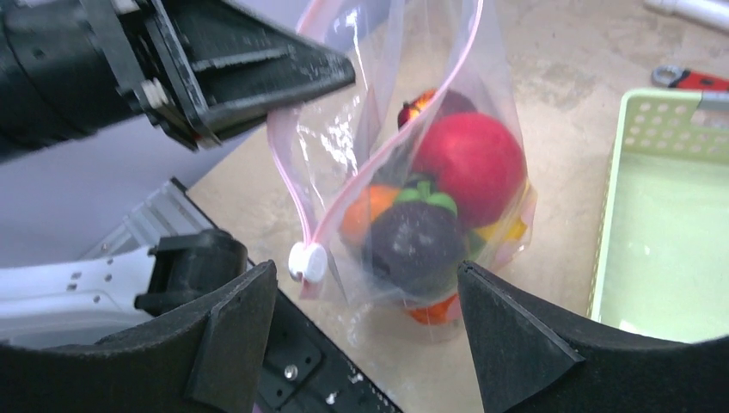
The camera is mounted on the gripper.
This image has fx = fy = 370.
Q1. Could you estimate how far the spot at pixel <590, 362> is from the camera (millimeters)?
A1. Close to 62 mm.

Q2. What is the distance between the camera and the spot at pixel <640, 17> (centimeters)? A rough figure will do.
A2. Somewhere near 54 cm.

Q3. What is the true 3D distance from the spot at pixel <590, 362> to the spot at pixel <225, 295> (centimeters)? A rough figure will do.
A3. Somewhere around 9 cm.

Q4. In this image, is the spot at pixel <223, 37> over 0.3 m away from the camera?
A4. no

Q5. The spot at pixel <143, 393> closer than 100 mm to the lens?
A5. yes

